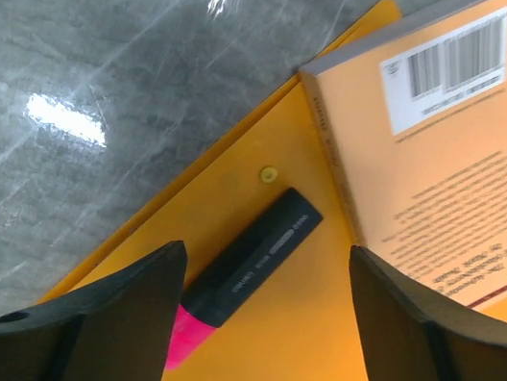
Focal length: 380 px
If the camera's far clipping plane were pulled steadily inward, which of the orange folder or the tan book would get clipped first?
the orange folder
Cropping away the half of the image without the tan book, which half would be kept, left or right?
right
Leaving out the nearer of the tan book and the orange folder to the camera, is the tan book the one left?
no
Sliding the tan book straight sideways out of the frame, which way is the longer trip, left or right?
left
If the gripper ignored the item closer to the image's bottom edge, which of the orange folder or the tan book would it pick?
the tan book
If the gripper ignored the item closer to the image's top edge, which of the orange folder or the tan book would it pick?
the orange folder
